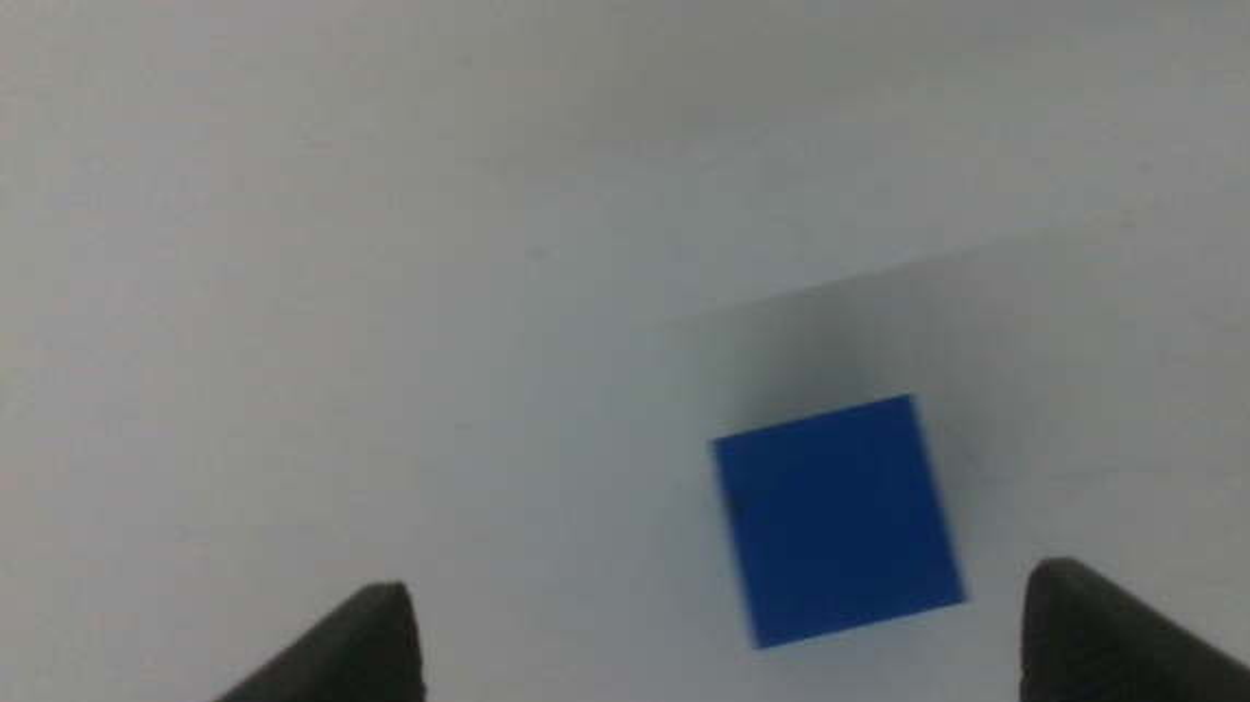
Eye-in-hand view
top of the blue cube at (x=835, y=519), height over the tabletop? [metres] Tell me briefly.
The top of the blue cube at (x=835, y=519) is 0.052 m above the tabletop.
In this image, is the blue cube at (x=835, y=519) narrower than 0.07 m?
Yes.
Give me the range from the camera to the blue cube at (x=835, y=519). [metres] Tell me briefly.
From where the picture was taken, the blue cube at (x=835, y=519) is about 0.229 m away.
